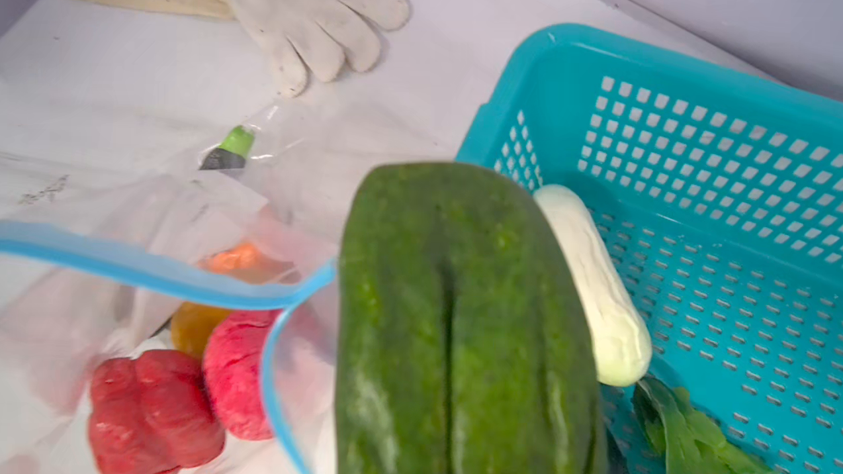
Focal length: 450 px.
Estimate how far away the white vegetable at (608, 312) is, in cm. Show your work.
Physical size: about 12.2 cm
Edges: (564, 187), (633, 383)
Size in the image = sqrt((633 - 564)^2 + (383 - 187)^2) = 208 px
Distance = focal length * physical size / size in the image = 450 * 12.2 / 208 = 26.4 cm
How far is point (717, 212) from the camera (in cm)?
29.9
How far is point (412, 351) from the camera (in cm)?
6.6
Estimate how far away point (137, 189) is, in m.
0.385
